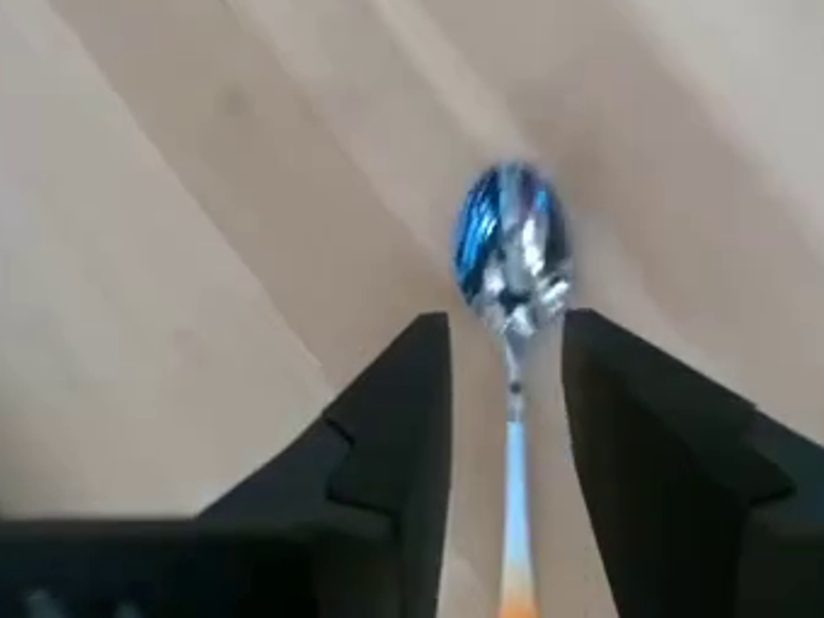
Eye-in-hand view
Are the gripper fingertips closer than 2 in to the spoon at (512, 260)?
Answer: no
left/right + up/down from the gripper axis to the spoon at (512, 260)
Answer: right: 0.4 in; down: 1.3 in
